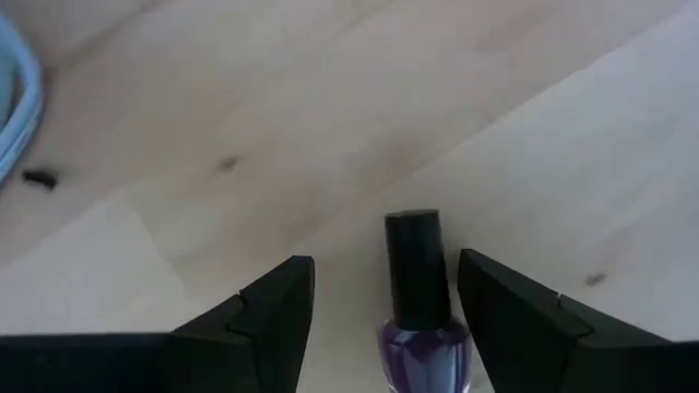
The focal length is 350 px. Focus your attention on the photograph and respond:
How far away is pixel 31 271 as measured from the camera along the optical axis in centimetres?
13.0

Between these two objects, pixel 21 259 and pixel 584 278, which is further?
pixel 21 259

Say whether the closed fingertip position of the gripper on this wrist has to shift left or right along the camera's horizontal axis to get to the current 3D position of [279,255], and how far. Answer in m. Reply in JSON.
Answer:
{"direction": "left", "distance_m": 0.035}

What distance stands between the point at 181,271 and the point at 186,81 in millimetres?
65

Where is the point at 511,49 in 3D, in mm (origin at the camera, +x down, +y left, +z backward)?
(-46, -48, -106)

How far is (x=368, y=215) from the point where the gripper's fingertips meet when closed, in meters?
0.016

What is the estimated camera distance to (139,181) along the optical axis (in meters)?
0.123

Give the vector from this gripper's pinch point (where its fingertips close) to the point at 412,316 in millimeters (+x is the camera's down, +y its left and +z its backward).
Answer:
(13, -7, 11)

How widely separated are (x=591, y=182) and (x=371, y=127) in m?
0.069

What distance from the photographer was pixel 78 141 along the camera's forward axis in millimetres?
124

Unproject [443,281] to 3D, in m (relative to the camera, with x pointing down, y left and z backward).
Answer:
(0.023, -0.026, -0.102)

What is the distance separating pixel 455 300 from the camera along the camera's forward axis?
0.110m

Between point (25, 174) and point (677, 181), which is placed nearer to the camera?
point (677, 181)

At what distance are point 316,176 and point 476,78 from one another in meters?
0.059

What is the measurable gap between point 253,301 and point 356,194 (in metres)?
0.054

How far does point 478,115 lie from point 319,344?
91 millimetres

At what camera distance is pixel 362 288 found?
11.4cm

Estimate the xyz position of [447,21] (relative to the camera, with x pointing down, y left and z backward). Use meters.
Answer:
(-0.055, -0.029, -0.107)

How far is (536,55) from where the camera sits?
0.105m

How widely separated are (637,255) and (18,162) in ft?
0.693

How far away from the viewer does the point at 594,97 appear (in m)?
0.105

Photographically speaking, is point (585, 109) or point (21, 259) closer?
point (585, 109)

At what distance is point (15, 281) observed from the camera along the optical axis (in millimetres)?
131

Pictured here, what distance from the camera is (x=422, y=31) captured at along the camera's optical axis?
108mm

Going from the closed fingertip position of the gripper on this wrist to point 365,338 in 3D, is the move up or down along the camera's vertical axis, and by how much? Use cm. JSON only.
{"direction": "down", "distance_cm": 2.6}
